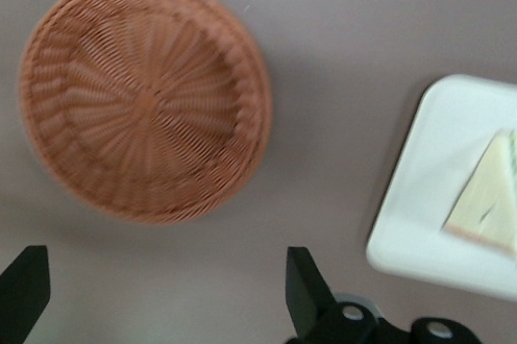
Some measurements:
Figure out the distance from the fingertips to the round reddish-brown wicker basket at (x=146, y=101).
roughly 35.5 cm

